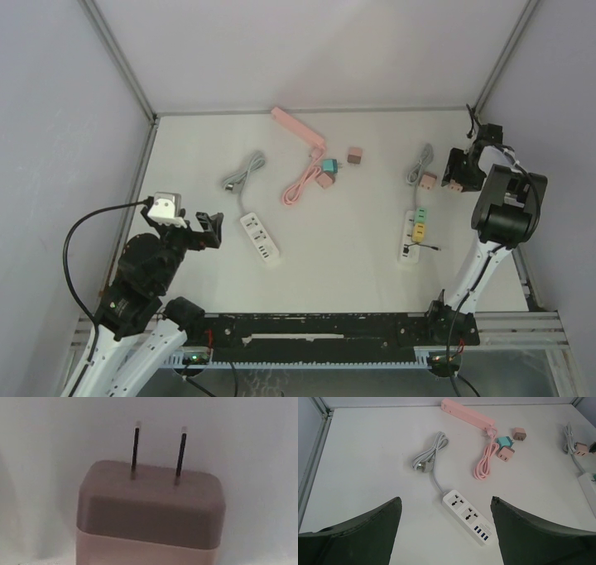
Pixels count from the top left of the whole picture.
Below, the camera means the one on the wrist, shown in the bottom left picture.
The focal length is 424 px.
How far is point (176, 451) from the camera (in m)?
0.133
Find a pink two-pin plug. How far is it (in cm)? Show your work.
Position in the image: (148, 541)
Endpoints: (77, 514), (220, 537)
Size in the image = √((220 - 77)² + (537 - 514)²) = 145 px
Real size ≈ 4.2 cm
Distance = focal length · real size / size in the image = 424 · 4.2 / 145 = 12.3 cm
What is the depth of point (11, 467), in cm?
14.2
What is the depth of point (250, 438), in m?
0.129
